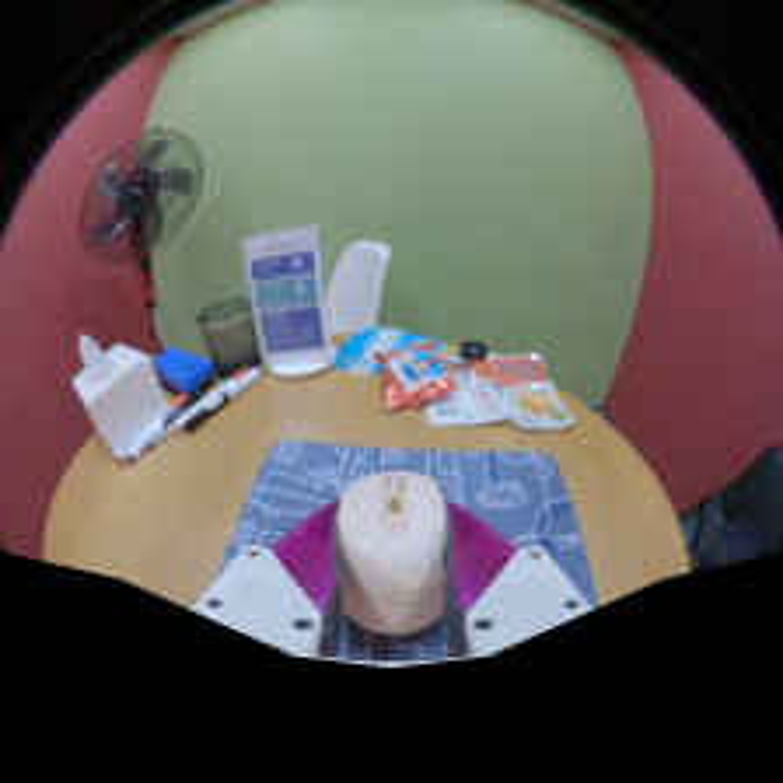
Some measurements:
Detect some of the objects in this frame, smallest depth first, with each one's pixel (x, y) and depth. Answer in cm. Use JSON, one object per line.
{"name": "blue patterned mat", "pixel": [522, 494], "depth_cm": 25.5}
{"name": "white sign stand", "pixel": [281, 267], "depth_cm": 34.8}
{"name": "blue box", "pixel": [180, 372], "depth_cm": 35.7}
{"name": "white food pouch", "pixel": [536, 403], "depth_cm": 36.7}
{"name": "red snack packet", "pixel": [414, 375], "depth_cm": 37.4}
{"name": "marker pen", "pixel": [242, 379], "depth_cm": 38.6}
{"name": "red snack packet", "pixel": [508, 368], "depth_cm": 42.0}
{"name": "blue plastic packet", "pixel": [358, 351], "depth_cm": 47.3}
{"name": "white chair", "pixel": [354, 284], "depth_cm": 83.8}

